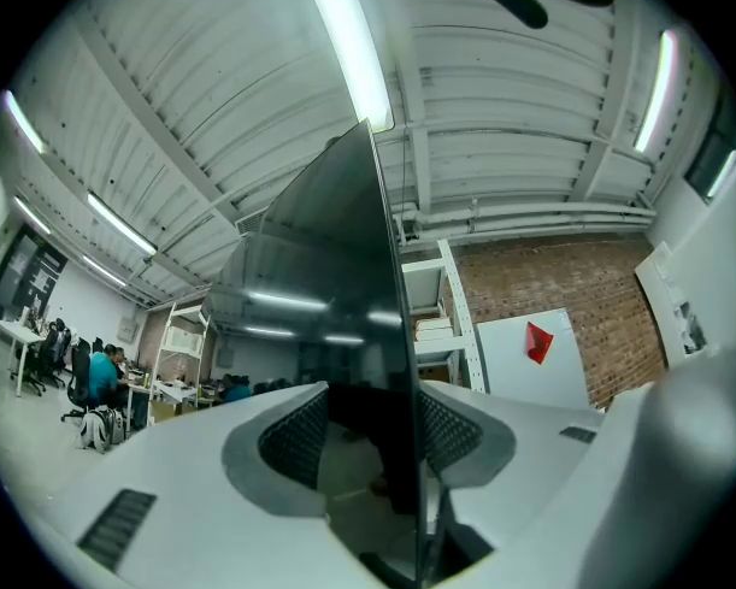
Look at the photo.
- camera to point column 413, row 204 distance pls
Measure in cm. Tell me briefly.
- The distance from the camera to point column 413, row 204 is 148.9 centimeters.
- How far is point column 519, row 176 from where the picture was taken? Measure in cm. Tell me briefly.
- The range from the camera to point column 519, row 176 is 126.9 centimeters.
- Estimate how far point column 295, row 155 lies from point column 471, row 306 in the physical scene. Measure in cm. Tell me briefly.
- The straight-line distance between point column 471, row 306 and point column 295, row 155 is 192.0 centimeters.
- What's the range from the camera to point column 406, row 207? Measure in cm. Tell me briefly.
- Point column 406, row 207 sits 148.3 centimeters from the camera.
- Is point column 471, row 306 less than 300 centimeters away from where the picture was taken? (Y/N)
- Y
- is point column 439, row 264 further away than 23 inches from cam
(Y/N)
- Y
